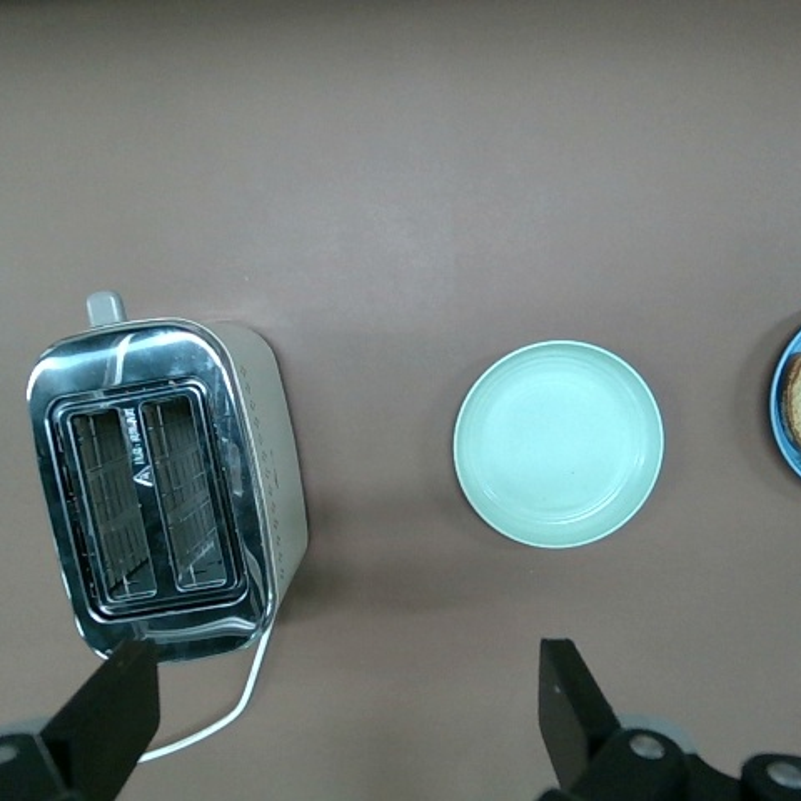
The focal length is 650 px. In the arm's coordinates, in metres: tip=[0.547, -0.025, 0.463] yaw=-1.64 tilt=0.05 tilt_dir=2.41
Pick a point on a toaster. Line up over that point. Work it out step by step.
Toaster: pixel (166, 451)
Going straight down, the gripper lands at: (395, 412)
Offset right in the image ≈ -0.164 m
Offset up in the image ≈ -0.004 m
Image right, in the arm's axes = (cos(yaw), sin(yaw)) = (cos(-1.64), sin(-1.64)) = (-0.069, -0.998)
Image up, in the arm's axes = (-sin(yaw), cos(yaw)) = (0.998, -0.069)
Move = offset right × image right + offset up × image up = -0.164 × (-0.069, -0.998) + (-0.004) × (0.998, -0.069) = (0.007, 0.164) m
Goal = tip + move = (0.547, -0.025) + (0.007, 0.164) = (0.554, 0.139) m
Distance to move = √(0.007² + 0.164²) = 0.164 m
Lined up already (within 0.02 m)? 0.164 ≥ 0.02, so no
